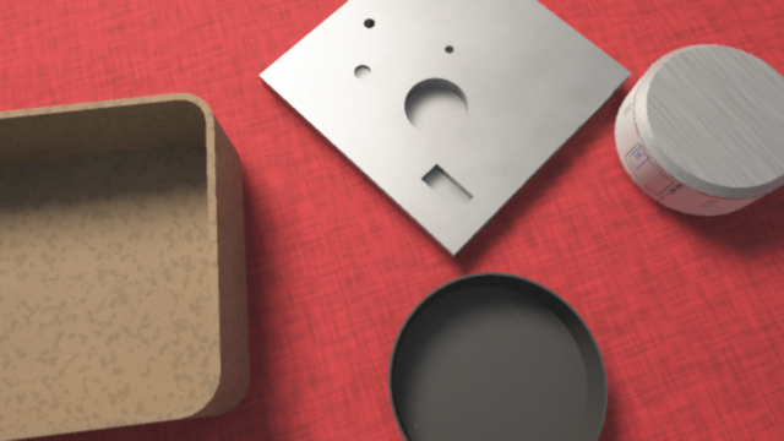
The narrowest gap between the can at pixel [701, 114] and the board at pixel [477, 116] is 0.6 centimeters.
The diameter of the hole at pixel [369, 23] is 0.7 centimeters.
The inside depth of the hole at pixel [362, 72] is 0.4 centimeters.
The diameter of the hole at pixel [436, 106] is 3.5 centimeters.
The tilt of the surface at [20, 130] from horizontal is 90 deg.
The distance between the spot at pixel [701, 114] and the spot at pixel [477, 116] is 10.9 centimeters.
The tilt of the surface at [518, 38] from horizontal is 0 deg.
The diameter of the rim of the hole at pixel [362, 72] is 1.0 centimeters.
